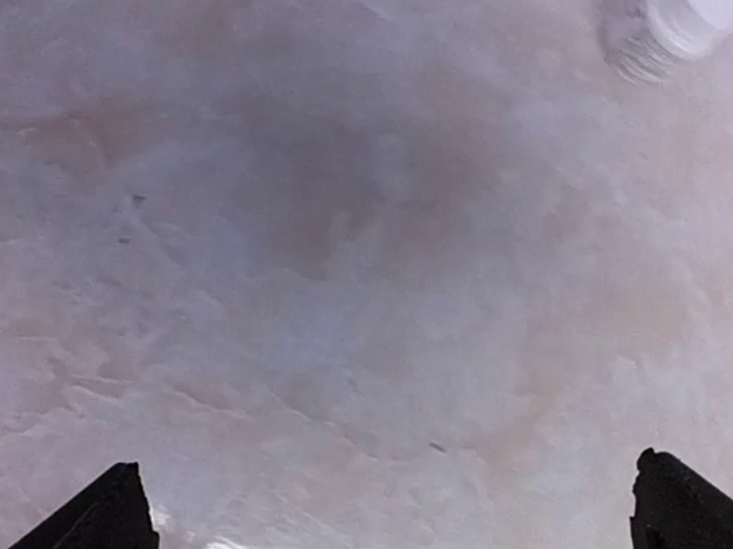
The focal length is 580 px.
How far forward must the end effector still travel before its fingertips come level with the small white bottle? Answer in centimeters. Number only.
12.7
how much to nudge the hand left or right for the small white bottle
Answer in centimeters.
right 10.9
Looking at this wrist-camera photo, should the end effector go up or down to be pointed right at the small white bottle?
up
